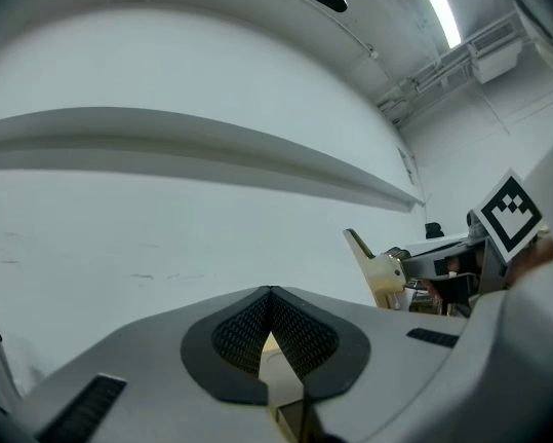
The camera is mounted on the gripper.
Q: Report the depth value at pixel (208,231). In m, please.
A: Measured from the camera, pixel (208,231) is 0.52 m away.
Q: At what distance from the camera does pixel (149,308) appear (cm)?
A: From the lens, pixel (149,308) is about 37 cm away.
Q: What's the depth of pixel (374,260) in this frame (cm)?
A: Measured from the camera, pixel (374,260) is 21 cm away.
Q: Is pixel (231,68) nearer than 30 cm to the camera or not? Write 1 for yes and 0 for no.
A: 0
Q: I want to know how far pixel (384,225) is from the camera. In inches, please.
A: The distance from the camera to pixel (384,225) is 48 in.
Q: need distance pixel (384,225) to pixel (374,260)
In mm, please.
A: The distance of pixel (384,225) from pixel (374,260) is about 1288 mm.
